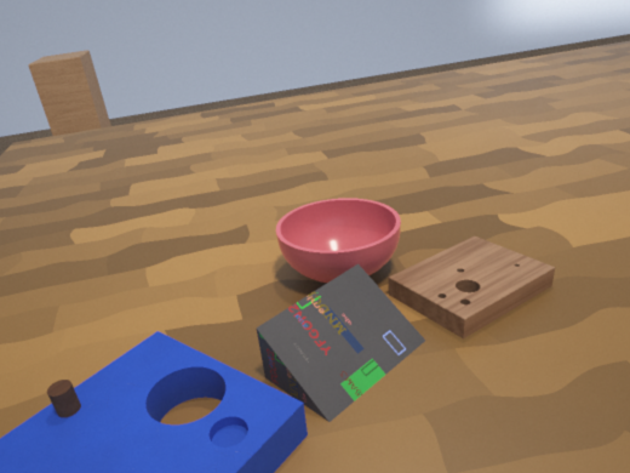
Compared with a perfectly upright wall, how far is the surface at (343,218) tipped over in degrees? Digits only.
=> 18
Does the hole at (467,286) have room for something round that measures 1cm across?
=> yes
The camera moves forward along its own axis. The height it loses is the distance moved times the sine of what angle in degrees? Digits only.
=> 27
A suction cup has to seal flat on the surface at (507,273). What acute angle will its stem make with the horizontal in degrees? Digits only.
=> 90
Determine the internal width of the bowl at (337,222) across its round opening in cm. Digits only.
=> 10
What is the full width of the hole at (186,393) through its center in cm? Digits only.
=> 5
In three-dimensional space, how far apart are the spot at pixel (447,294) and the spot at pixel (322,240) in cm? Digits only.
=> 15
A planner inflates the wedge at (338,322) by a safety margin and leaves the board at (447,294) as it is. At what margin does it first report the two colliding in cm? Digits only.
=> 2
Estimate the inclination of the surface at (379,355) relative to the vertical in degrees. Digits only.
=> 54
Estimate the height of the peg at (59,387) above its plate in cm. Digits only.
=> 2
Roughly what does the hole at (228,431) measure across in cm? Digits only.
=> 2
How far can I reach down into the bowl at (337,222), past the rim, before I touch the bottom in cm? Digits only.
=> 4
